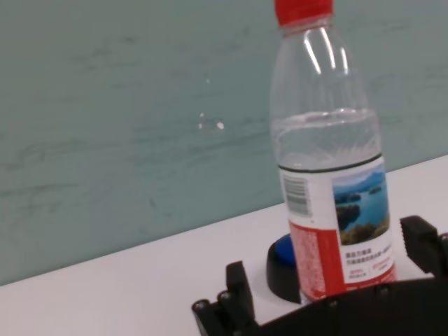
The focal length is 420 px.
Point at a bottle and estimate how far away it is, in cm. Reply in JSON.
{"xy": [325, 129], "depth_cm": 23.5}
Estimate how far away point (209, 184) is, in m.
0.541
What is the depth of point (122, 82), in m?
0.482
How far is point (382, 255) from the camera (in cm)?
25.1
